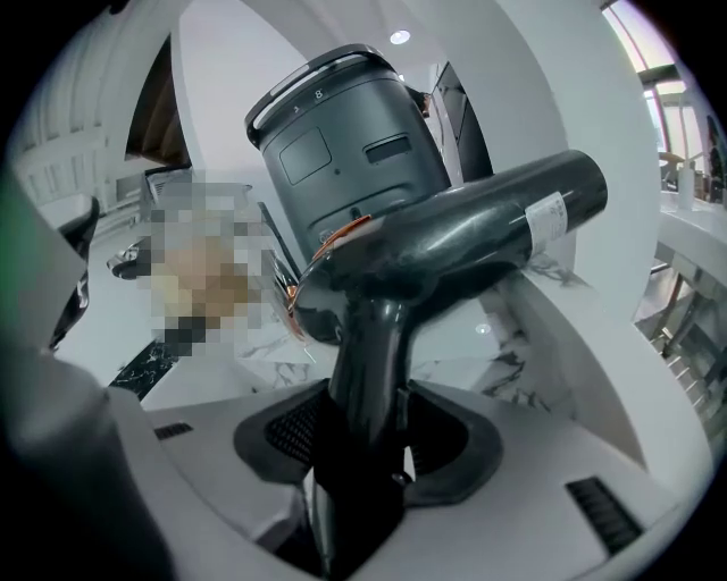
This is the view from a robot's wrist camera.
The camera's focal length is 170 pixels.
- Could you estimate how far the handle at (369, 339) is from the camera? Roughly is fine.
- 95 mm.
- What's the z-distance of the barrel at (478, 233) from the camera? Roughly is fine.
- 84 mm.
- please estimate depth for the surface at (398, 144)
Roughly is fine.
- 349 mm.
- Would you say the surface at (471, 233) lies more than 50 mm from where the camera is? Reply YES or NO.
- YES.
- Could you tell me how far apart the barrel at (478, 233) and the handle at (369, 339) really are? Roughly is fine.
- 87 mm.
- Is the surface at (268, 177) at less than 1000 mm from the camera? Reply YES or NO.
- YES.
